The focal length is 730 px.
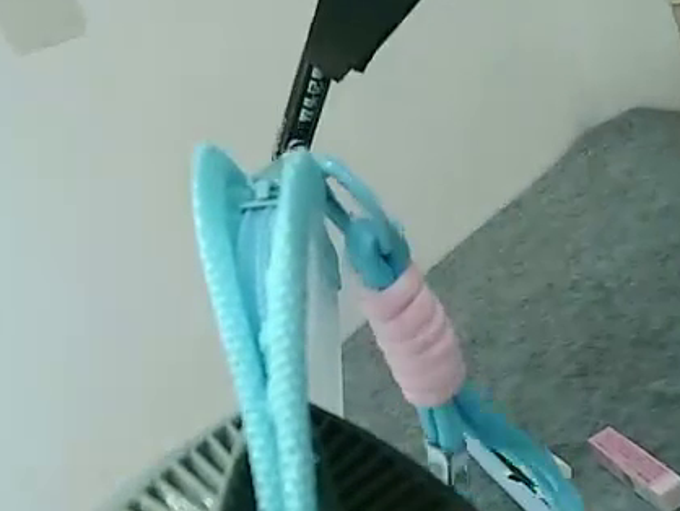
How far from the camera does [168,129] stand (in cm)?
56.2

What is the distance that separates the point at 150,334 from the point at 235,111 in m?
0.188

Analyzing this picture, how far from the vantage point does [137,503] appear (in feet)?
0.313

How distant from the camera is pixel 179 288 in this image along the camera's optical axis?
0.579 metres

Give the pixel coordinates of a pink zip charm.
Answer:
(412, 340)

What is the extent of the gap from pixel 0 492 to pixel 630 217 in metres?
0.534

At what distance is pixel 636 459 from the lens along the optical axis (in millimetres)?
376

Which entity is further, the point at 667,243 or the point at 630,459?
the point at 667,243

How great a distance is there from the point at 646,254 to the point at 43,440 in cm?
47.0

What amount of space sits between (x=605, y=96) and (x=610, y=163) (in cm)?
12.5

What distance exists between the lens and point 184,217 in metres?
0.576

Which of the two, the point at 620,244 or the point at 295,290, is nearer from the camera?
the point at 295,290

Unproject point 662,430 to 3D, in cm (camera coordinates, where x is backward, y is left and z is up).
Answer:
(-40.0, -17.8, -9.6)

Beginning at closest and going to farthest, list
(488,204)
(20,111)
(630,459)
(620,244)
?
(630,459) → (20,111) → (620,244) → (488,204)

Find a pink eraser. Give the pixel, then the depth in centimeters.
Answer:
[638,467], 37.2 centimeters

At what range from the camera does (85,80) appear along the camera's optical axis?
528 millimetres

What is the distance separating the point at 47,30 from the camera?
0.513m

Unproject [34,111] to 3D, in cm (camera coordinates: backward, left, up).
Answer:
(-51.2, 20.9, 9.8)

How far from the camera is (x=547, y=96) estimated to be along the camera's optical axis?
0.773 meters
